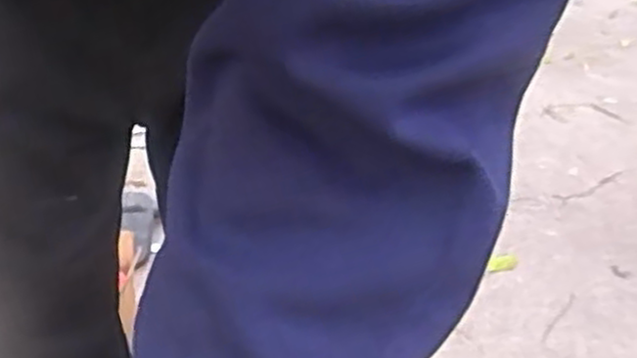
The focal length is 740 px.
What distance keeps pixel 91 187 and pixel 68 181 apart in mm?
23

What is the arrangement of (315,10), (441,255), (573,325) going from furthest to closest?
1. (573,325)
2. (441,255)
3. (315,10)

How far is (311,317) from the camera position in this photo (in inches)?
8.75

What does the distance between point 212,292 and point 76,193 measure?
391mm

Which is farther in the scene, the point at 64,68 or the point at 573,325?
the point at 573,325

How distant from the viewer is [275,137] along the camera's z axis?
0.23 metres

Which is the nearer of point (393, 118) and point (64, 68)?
point (393, 118)

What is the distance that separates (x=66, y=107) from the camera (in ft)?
1.69

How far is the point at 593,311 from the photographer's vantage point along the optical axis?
136.4 cm

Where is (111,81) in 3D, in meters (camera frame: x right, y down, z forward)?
(-0.147, -0.069, 0.508)

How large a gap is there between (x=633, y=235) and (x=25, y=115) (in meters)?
1.30

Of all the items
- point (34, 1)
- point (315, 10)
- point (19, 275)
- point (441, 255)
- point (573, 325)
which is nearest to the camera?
point (315, 10)

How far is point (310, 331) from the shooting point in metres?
0.22

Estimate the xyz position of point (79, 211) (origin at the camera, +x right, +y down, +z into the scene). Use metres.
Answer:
(-0.194, 0.027, 0.586)

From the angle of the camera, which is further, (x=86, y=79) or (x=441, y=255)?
(x=86, y=79)

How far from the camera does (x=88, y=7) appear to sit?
48.8cm

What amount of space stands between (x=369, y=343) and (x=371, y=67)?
82 mm

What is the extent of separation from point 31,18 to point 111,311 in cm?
30.2

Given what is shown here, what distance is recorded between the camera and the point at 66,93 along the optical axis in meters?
0.51

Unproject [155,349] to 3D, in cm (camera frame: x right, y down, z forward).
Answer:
(-5.3, 5.5, 24.1)

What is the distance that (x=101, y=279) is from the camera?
0.65 m

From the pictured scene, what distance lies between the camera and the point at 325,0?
187 mm
